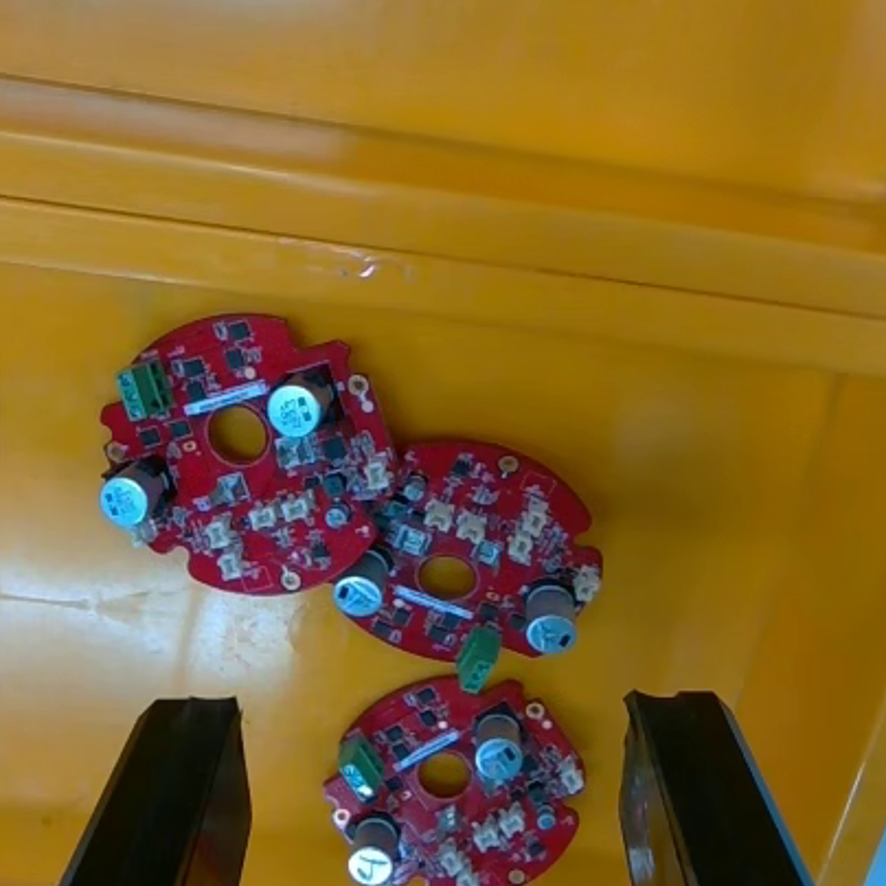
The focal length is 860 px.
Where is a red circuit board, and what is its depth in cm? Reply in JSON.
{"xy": [275, 520], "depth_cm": 26.6}
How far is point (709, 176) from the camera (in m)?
0.26
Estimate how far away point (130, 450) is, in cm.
27.3
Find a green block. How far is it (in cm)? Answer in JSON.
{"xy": [479, 652], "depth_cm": 29.0}
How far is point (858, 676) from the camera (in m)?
0.26
